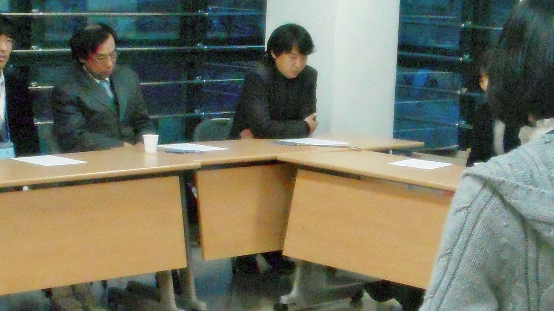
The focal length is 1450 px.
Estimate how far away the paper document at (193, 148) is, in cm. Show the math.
Opposite edges: (158, 148), (228, 148)
Actual span ≈ 33.6 cm
Span in the image = 228 − 158 = 70 px
Depth = focal length × actual span / span in the image = 1450 × 33.6 / 70 = 696.0 cm
